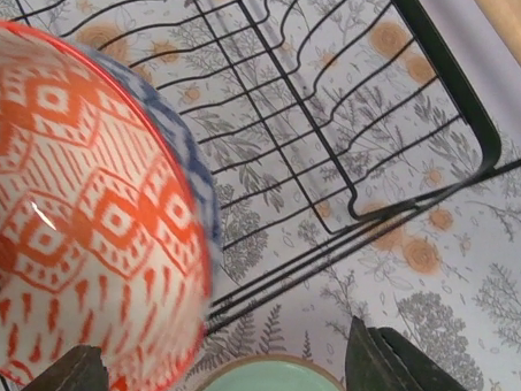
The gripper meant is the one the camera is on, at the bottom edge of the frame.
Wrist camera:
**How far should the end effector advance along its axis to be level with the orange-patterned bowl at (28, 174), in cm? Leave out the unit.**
9.4

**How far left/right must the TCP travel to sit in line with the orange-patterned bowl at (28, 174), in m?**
0.073 left

